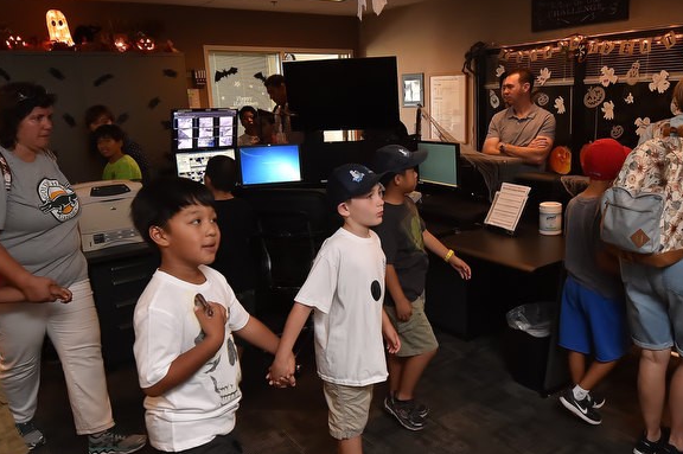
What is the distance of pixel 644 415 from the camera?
2120 millimetres

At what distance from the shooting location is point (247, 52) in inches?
275

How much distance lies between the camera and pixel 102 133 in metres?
4.13

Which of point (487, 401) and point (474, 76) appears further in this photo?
point (474, 76)

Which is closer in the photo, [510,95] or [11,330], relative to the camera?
[11,330]

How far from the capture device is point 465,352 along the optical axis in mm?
3198

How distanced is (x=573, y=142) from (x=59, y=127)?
459cm

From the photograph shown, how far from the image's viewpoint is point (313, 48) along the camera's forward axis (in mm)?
7350

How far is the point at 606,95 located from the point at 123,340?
164 inches

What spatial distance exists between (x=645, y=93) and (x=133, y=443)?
4361mm

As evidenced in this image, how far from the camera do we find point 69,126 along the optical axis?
542cm

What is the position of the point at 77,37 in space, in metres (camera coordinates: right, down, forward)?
(-2.36, -1.72, 5.59)

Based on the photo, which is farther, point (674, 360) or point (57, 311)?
point (674, 360)

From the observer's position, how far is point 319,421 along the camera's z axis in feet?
8.64

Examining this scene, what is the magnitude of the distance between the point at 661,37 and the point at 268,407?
400 cm

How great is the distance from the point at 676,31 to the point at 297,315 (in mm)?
4046

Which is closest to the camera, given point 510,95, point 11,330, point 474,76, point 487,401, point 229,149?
point 11,330

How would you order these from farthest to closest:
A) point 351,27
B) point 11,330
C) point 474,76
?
point 351,27 > point 474,76 > point 11,330

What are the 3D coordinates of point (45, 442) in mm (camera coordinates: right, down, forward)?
(-1277, 949, 2646)

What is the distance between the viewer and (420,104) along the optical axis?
22.2ft

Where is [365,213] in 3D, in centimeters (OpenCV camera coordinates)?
(8, -4, 180)

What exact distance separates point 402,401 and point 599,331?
93 cm

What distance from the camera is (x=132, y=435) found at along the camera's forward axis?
2.58 meters
